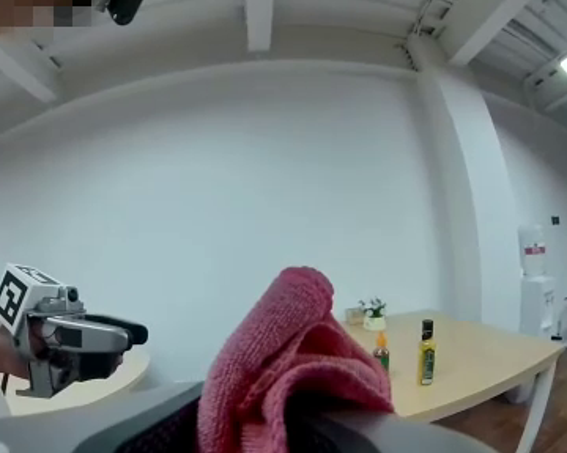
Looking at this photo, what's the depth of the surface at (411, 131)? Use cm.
182.3 cm.
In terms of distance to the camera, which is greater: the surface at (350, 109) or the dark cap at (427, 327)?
The surface at (350, 109).
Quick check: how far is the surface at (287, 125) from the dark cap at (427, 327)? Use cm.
147.7 cm.
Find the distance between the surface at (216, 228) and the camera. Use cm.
146.5 cm.
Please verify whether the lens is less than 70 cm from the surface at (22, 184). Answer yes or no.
No.
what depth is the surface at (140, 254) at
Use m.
1.361 m.
